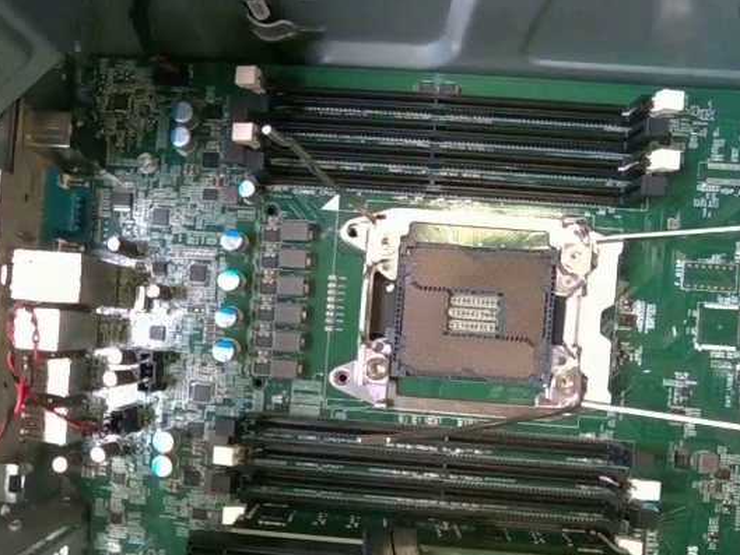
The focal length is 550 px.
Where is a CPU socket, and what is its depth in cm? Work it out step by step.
Pixel: (491, 299)
Edge pixels: (361, 304), (599, 322)
Size in pixels = √((599 - 361)² + (322 - 304)²) = 239 px
True size ≈ 8.6 cm
Distance from the camera = focal length · true size / size in pixels = 550 · 8.6 / 239 = 19.8 cm
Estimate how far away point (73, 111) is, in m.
0.208
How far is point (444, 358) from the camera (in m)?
0.208
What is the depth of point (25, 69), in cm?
15.9
